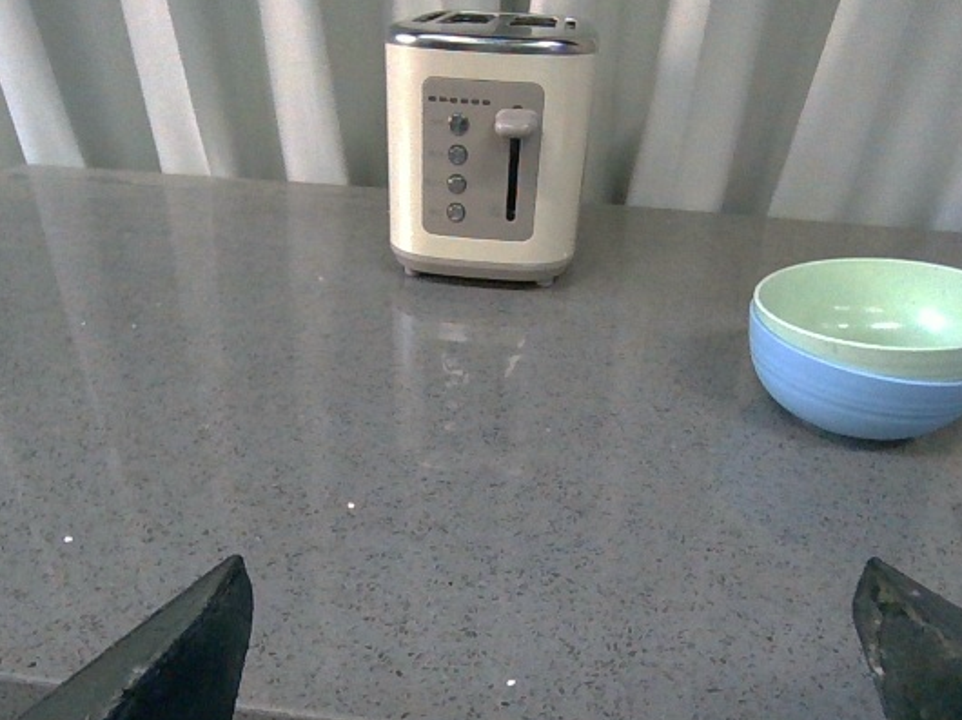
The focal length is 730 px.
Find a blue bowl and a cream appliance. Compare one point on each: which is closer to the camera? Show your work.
Blue bowl: at (844, 401), depth ≈ 37.0 cm
Cream appliance: at (489, 89), depth ≈ 48.9 cm
Depths: 37.0 < 48.9
Closer: blue bowl
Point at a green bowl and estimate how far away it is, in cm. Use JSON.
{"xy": [904, 320], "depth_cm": 43.9}
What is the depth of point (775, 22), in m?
0.698
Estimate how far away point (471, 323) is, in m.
0.522
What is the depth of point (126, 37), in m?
0.777
